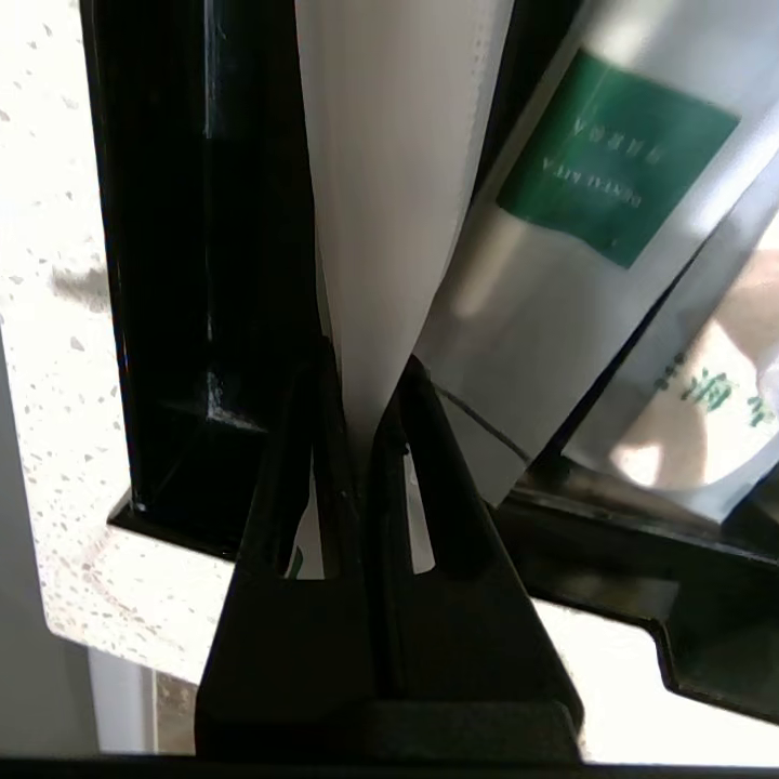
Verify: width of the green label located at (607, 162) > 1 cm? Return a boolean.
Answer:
True
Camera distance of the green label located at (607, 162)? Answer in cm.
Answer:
About 11.7 cm.
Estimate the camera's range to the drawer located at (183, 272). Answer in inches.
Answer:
About 6.2 in.
